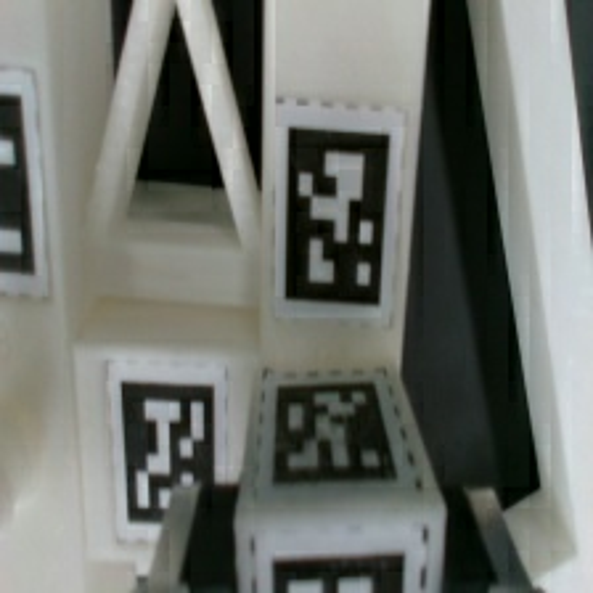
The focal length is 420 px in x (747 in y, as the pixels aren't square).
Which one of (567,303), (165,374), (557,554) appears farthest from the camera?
(557,554)

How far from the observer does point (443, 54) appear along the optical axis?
0.174 m

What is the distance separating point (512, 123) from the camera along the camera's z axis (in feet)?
0.504

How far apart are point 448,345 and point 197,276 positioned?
0.129 metres

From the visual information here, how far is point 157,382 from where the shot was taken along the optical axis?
10.4cm

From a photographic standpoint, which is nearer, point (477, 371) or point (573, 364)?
point (573, 364)

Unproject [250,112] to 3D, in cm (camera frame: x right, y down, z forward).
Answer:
(-2.1, -4.2, 17.5)

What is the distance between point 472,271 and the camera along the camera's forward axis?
0.624ft

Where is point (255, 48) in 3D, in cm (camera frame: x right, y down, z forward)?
(-1.9, -5.6, 17.2)

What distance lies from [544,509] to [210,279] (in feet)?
0.572

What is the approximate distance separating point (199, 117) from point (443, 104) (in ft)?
0.337

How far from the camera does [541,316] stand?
0.534 ft

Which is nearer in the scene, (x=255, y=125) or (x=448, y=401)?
(x=255, y=125)

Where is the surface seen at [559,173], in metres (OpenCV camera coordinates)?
(0.094, -0.024, 0.153)

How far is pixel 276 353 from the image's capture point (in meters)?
0.100

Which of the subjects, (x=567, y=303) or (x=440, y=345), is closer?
(x=567, y=303)

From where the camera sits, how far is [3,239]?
9.9cm

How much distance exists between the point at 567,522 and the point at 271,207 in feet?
0.554

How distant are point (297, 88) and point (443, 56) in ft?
0.346

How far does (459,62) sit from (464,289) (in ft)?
0.186

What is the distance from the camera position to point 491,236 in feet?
0.615

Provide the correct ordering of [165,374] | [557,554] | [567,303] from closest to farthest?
[165,374]
[567,303]
[557,554]

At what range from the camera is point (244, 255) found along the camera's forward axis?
0.111 m
